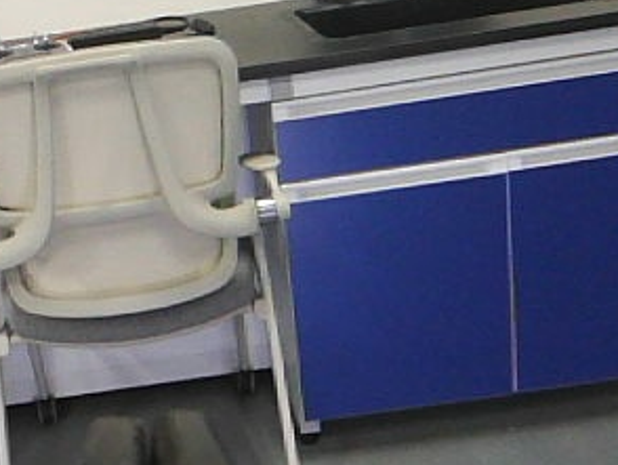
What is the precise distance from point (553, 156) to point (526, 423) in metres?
0.512

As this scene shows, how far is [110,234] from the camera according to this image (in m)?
1.573

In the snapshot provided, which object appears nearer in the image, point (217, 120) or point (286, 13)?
point (217, 120)

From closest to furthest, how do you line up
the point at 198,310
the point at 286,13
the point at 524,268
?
the point at 198,310 → the point at 524,268 → the point at 286,13

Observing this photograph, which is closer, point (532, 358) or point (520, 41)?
point (520, 41)

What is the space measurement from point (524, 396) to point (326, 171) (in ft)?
2.158

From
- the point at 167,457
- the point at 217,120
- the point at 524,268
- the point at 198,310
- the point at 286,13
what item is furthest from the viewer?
the point at 286,13

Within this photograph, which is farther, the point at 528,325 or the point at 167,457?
the point at 528,325

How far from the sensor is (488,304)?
192.6 centimetres

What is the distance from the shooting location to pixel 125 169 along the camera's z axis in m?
1.526

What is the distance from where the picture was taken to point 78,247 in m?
1.575

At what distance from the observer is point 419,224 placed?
1.847 m

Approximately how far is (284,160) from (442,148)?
26.6cm

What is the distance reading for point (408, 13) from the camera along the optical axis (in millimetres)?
2053

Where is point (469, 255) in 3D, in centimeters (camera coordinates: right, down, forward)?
(27.5, 4.0, 188.7)

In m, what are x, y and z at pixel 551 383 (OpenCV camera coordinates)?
(0.435, 0.277, 2.006)

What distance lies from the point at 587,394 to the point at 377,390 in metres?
0.428

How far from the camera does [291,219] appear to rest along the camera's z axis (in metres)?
1.802

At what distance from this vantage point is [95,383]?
2.217m

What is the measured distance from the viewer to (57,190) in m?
1.521

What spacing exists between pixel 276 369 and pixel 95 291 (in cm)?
36.3

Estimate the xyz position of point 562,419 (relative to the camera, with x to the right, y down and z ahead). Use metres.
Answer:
(0.458, 0.345, 2.029)

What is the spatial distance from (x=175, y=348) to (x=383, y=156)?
2.309ft
